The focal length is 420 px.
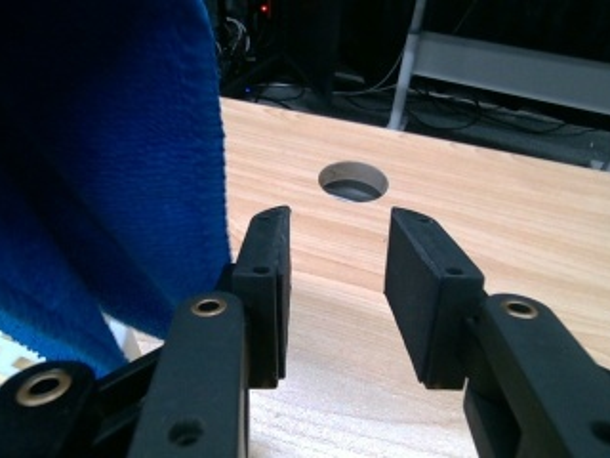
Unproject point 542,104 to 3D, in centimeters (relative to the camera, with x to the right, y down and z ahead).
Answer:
(97.7, -51.4, 169.0)

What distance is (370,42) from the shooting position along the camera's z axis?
69.68 inches

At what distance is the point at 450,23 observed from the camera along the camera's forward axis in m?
1.583

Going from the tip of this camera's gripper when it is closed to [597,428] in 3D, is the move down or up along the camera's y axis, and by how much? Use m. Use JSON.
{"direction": "down", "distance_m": 0.017}

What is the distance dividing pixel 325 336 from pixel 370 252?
6.5cm

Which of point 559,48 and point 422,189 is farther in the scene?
point 559,48

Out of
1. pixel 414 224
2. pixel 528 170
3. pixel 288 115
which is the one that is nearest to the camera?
pixel 414 224

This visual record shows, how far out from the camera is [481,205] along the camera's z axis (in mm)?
284

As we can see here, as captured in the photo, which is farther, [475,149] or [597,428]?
[475,149]

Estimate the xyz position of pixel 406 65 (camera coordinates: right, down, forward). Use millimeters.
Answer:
(347, -553, 1400)

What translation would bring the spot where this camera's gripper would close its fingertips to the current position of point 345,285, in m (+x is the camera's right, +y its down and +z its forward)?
(0.013, 0.024, 0.115)

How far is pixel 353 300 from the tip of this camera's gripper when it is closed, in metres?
0.113

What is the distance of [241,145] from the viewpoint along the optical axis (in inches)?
12.98

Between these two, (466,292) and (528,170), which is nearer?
(466,292)

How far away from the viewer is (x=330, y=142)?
0.339 metres

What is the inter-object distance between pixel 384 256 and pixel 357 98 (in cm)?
168.8

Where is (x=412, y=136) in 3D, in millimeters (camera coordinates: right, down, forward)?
(91, -78, 351)

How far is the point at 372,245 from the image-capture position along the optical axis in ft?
0.823

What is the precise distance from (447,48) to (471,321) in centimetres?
149.5

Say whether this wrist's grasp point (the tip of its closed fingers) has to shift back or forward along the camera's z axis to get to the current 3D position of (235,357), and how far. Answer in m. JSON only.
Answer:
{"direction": "back", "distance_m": 0.054}

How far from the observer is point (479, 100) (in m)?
1.799

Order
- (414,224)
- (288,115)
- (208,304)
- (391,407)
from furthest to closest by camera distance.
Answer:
(288,115) → (391,407) → (414,224) → (208,304)

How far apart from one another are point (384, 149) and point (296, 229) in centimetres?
12.0

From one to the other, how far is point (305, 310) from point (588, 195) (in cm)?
22.9

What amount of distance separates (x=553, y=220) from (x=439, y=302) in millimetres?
244

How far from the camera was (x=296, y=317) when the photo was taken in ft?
0.688

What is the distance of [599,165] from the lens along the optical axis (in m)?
1.470
